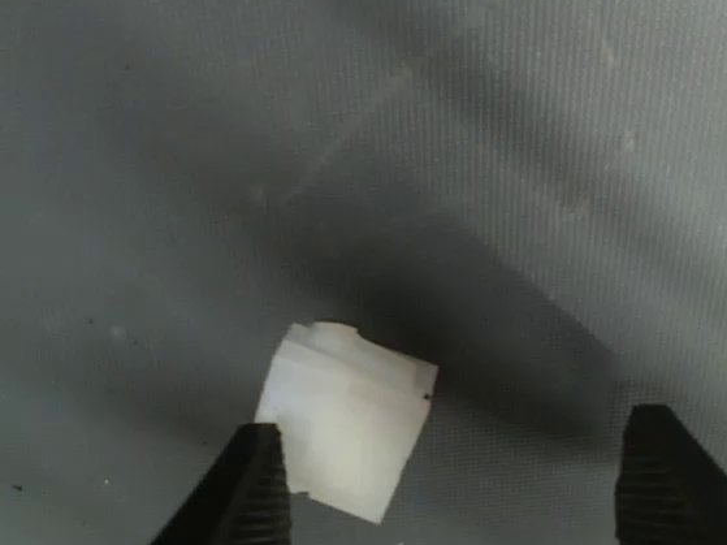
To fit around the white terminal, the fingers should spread 2.5 cm.
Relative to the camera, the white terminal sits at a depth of 11.7 cm.
